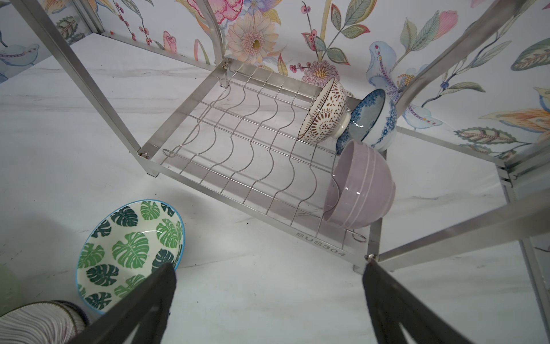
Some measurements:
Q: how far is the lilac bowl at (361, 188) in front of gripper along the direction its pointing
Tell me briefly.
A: Approximately 11.5 centimetres.
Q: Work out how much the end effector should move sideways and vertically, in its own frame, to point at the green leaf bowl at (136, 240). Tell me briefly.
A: You'd move 19.0 centimetres left and 13.4 centimetres down.
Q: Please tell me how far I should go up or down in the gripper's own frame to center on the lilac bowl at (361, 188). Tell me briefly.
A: Shift 3.1 centimetres down.
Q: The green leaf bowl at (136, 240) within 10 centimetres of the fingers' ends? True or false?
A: false
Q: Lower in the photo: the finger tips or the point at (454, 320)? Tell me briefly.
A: The point at (454, 320) is lower in the photo.
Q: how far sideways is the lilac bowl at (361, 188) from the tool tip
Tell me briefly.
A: 10.6 centimetres right, roughly.
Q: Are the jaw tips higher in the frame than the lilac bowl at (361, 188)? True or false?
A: False.
